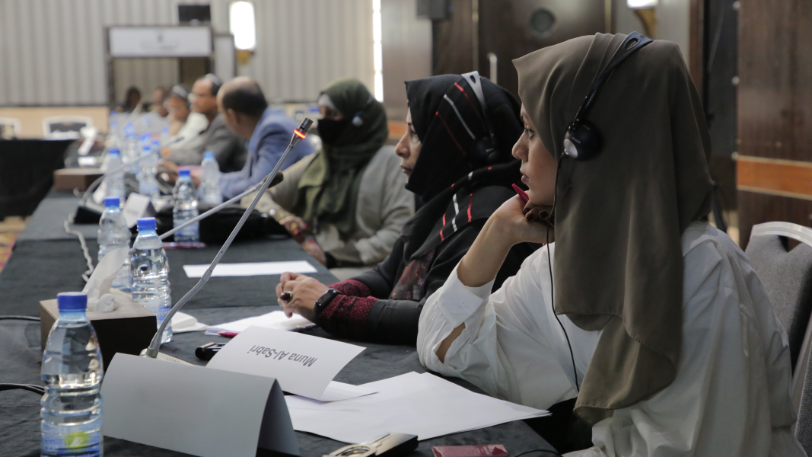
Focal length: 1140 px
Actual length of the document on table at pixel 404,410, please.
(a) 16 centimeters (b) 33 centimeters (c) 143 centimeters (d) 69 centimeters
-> b
